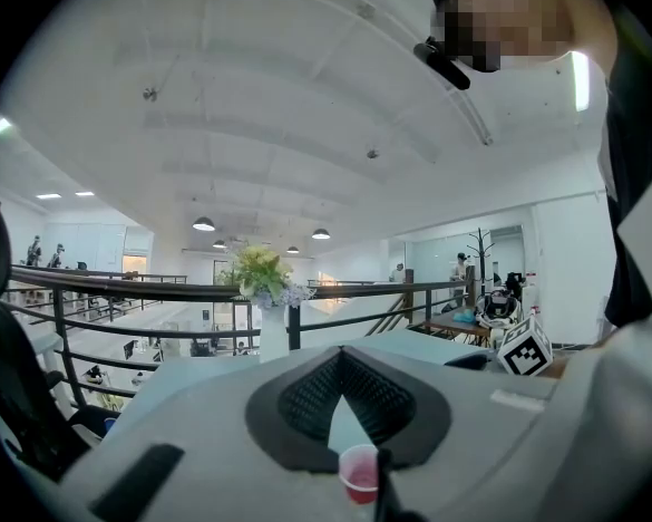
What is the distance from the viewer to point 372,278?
4505 mm

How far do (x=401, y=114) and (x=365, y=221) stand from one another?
294.3 cm

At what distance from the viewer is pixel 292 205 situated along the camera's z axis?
5.203 meters

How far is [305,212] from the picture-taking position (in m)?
5.613

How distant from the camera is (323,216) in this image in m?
5.954

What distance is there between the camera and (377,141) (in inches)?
110.95

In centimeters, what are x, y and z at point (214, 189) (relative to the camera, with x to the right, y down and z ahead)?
(-302.1, -193.8, 395.4)

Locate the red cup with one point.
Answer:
[359, 472]

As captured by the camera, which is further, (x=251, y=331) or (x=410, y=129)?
(x=410, y=129)

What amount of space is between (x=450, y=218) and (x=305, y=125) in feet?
10.490

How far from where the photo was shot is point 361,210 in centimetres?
487.4

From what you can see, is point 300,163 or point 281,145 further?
point 300,163

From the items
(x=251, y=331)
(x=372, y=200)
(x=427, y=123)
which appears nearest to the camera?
(x=251, y=331)

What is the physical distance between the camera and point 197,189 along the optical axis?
3782 mm

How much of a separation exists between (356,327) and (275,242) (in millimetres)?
4852

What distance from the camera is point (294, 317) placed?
2.915ft

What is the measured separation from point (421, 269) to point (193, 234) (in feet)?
25.258

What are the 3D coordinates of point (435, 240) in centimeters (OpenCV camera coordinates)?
(321.0, -62.8, 437.4)
